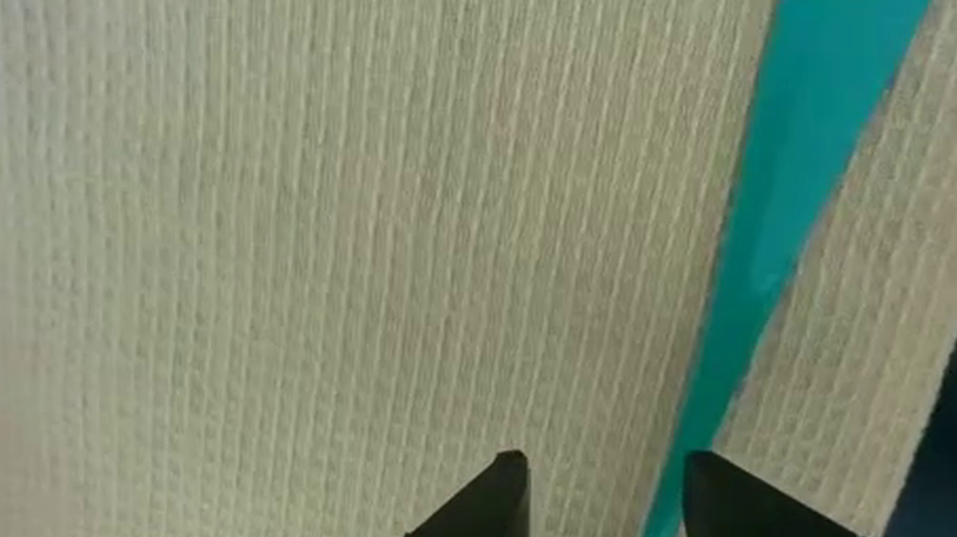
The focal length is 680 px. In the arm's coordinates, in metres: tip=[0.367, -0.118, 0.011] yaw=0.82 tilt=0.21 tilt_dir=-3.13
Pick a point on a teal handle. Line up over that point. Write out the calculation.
Teal handle: at (846, 24)
Where the gripper would land: (615, 467)
Gap right in the image ≈ 0.033 m
Gap up in the image ≈ 0.069 m
Image right, in the arm's axes = (cos(yaw), sin(yaw)) = (cos(0.82), sin(0.82)) = (0.682, 0.731)
Image up, in the arm's axes = (-sin(yaw), cos(yaw)) = (-0.731, 0.682)
Move = gap right × image right + gap up × image up = 0.033 × (0.682, 0.731) + 0.069 × (-0.731, 0.682) = (-0.028, 0.071) m
New position = tip + move = (0.367, -0.118) + (-0.028, 0.071) = (0.339, -0.047) m
Length of the move = √((-0.028)² + 0.071²) = 0.076 m
Already lined up (within 0.02 m)? 0.076 ≥ 0.02, so no
